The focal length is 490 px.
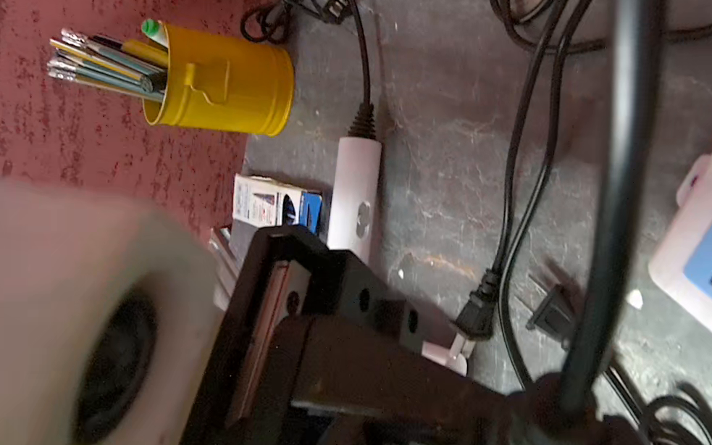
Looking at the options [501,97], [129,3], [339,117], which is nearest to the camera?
[501,97]

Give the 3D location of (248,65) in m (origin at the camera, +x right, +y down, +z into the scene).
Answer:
(-0.099, -0.145, 0.508)

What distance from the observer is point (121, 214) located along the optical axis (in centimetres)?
6.3

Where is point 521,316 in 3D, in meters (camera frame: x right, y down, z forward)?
(0.099, 0.053, 0.284)

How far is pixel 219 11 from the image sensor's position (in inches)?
24.75

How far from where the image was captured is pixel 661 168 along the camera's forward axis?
0.670 feet

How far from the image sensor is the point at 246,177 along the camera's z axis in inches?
23.92

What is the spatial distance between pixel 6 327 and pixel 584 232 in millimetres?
241

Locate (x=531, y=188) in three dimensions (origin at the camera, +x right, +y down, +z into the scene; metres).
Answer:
(0.104, -0.018, 0.273)

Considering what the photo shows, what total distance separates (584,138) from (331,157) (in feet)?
0.891

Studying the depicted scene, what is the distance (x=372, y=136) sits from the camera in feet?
1.299

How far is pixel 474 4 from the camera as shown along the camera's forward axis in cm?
30.7

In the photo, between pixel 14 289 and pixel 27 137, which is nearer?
pixel 14 289

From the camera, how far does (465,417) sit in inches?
4.20

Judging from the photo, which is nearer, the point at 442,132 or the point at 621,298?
the point at 621,298

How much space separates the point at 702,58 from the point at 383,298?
0.562 ft

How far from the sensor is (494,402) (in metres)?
0.109

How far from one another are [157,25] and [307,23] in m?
0.129

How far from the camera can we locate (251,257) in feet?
0.488

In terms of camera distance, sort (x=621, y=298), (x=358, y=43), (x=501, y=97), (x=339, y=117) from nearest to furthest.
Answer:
(x=621, y=298) < (x=501, y=97) < (x=358, y=43) < (x=339, y=117)

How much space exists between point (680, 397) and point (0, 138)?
65.5cm

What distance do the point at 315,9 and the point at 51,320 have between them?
19.15 inches

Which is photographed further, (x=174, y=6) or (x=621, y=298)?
(x=174, y=6)
